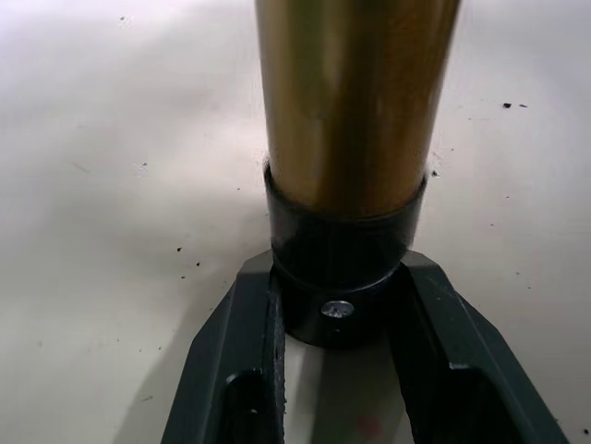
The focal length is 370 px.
The camera sees the spot at (339,406) at a depth of 0.08 m.
The segment joining the spot at (205,280) and the spot at (237,109) has a length of 0.08 m.
Comparing the spot at (377,218) with the spot at (201,105), the nearer to the camera is the spot at (377,218).
The spot at (357,263) and the spot at (237,109) differ in depth, and the closer of them is the spot at (357,263).
The spot at (107,257) appears at a camera distance of 0.11 m.
In this image, the depth of the spot at (205,280) is roughly 0.10 m.
